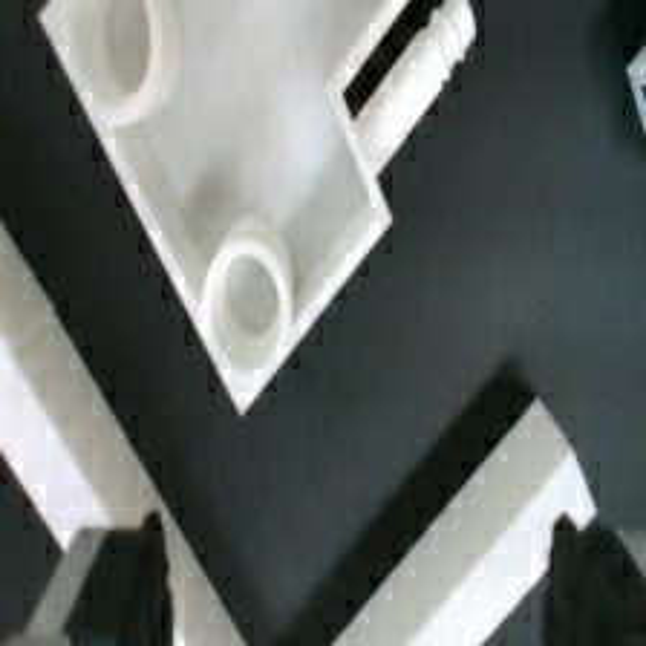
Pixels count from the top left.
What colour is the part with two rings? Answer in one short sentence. The part with two rings is white.
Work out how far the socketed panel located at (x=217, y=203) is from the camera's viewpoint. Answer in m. about 0.186 m
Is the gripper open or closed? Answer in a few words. It is open.
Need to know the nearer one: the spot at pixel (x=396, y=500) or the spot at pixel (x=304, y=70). the spot at pixel (x=304, y=70)
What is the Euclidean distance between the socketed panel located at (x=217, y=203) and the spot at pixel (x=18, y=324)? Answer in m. about 0.080 m
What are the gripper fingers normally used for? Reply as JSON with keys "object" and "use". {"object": "gripper fingers", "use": "grasping and holding objects"}
